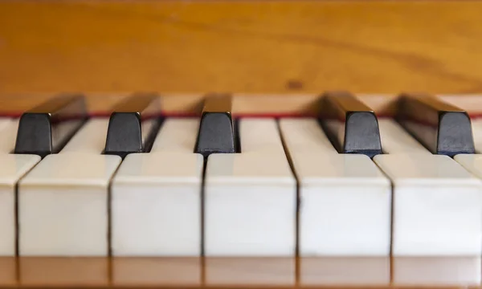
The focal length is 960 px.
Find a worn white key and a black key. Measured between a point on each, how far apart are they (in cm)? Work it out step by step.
Worn white key: at (251, 196), depth ≈ 25.4 cm
Black key: at (436, 124), depth ≈ 29.2 cm
Gap in the image plane ≈ 6.0 cm
Depth gap = 29.2 − 25.4 = 3.8 cm
Straight-line distance = √(gap in the image plane² + depth gap²) = √(6.0² + 3.8²) = 7.1 cm
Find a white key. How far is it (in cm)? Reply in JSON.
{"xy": [337, 196], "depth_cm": 25.4}
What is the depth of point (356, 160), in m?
0.273
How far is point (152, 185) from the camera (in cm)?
25.3
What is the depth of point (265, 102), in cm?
34.6
